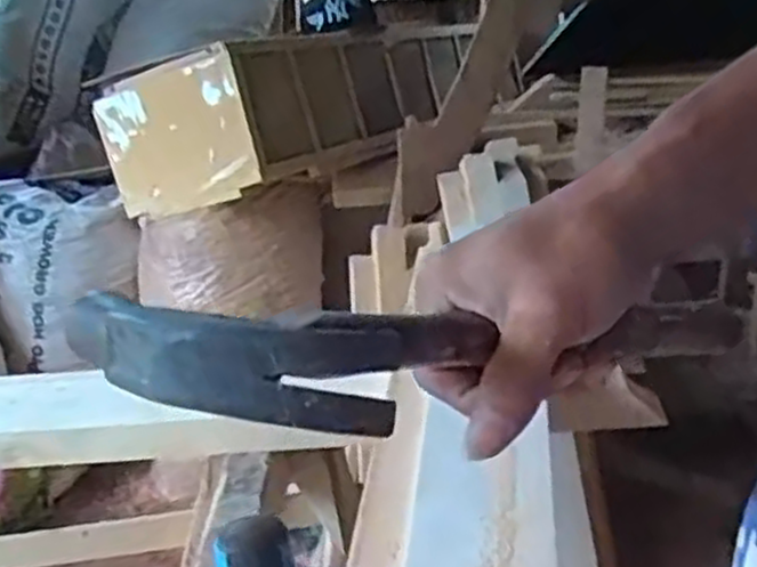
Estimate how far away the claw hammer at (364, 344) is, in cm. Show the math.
Opposite edges: (66, 336), (731, 348)
Actual size parallel to the image plane: about 27.5 cm
Apparent size = sqrt((731 - 66)^2 + (348 - 336)^2) = 665 px
Focal length: about 870 px
Depth = focal length * actual size / apparent size = 870 * 27.5 / 665 = 36.0 cm
